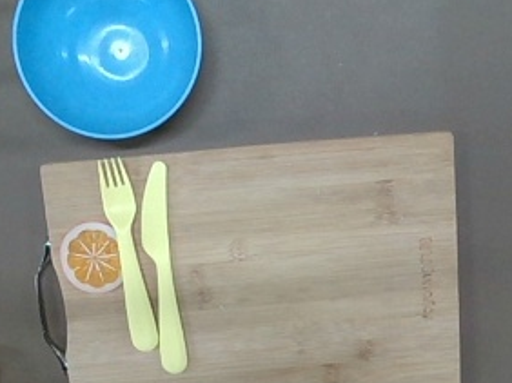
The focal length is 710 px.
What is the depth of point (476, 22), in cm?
55.4
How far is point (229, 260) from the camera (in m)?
0.57
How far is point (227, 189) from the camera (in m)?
0.56
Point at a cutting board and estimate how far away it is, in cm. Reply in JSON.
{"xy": [315, 249], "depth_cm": 56.9}
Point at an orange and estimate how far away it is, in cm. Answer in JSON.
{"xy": [93, 267], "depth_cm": 56.2}
